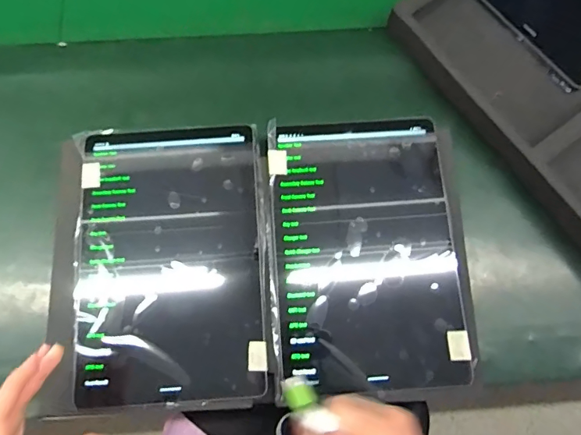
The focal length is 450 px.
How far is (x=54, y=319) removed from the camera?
16.11 inches

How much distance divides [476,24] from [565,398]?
1.076 m

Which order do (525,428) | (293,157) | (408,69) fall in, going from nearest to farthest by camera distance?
(293,157) → (408,69) → (525,428)

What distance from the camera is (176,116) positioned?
0.484m

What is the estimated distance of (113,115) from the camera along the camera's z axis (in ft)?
1.554

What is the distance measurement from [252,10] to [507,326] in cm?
43.9

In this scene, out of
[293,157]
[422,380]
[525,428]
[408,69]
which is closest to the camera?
[422,380]

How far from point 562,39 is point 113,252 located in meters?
0.511

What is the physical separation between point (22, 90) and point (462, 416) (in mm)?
1114

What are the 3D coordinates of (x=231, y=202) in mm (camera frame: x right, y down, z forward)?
(-56, -14, 426)

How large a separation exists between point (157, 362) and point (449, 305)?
265mm

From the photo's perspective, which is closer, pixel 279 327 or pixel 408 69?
pixel 279 327

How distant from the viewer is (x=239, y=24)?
51.9cm

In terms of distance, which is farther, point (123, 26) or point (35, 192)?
point (123, 26)

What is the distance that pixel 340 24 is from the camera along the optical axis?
509mm

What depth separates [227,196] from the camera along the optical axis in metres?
0.427

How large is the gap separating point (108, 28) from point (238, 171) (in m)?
0.246

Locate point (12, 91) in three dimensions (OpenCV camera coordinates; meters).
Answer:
(-0.296, -0.135, 0.478)

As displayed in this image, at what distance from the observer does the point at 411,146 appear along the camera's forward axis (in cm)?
44.3

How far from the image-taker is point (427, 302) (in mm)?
406

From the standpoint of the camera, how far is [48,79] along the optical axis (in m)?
0.482

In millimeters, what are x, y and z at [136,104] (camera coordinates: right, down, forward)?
(-165, -121, 480)
